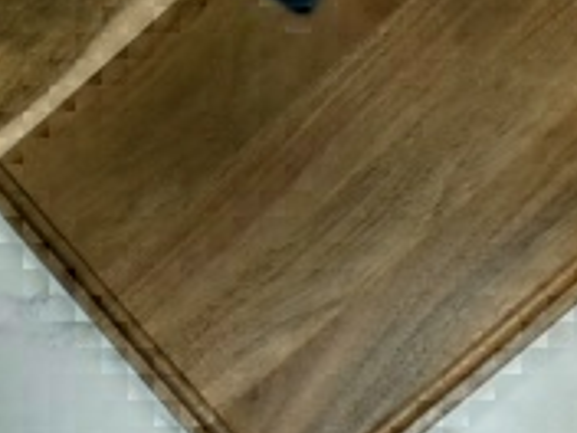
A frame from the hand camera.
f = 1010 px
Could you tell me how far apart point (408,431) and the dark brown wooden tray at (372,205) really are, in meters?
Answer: Approximately 0.101 meters.
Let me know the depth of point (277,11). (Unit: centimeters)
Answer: Approximately 46.7 centimeters.
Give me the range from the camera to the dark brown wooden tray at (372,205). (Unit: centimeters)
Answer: Approximately 45.5 centimeters.
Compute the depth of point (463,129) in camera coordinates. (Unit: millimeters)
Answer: Approximately 456 millimeters.
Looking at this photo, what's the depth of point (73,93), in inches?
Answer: Approximately 18.5 inches.
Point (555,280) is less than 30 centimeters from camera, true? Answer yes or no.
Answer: No.
